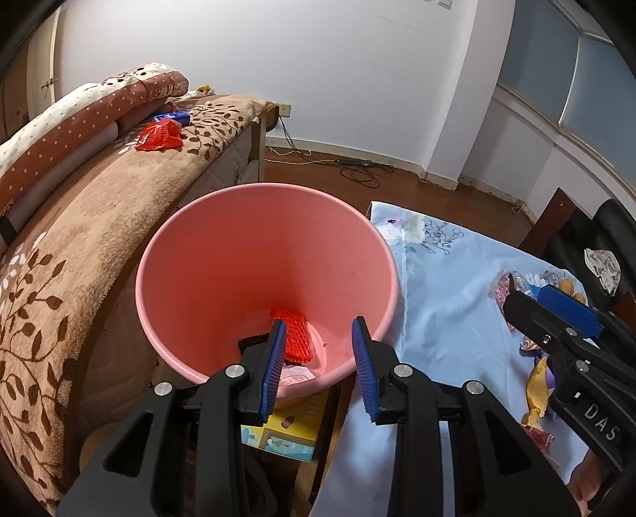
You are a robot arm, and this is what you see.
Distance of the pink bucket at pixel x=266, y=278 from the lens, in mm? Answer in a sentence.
The pink bucket at pixel x=266, y=278 has a depth from the camera of 343 millimetres.
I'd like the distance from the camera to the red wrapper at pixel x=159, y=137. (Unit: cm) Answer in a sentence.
The z-distance from the camera to the red wrapper at pixel x=159, y=137 is 34.0 centimetres.
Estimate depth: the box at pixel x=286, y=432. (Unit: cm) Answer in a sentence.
In this image, the depth of the box at pixel x=286, y=432 is roughly 29.1 centimetres.
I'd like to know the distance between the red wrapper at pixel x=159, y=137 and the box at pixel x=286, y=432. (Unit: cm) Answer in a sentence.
Going straight from the red wrapper at pixel x=159, y=137 to the box at pixel x=286, y=432 covers 54.0 centimetres.
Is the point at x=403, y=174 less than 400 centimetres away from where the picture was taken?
Yep
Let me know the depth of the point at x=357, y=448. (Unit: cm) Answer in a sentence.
The distance between the lens and the point at x=357, y=448 is 13.7 centimetres.
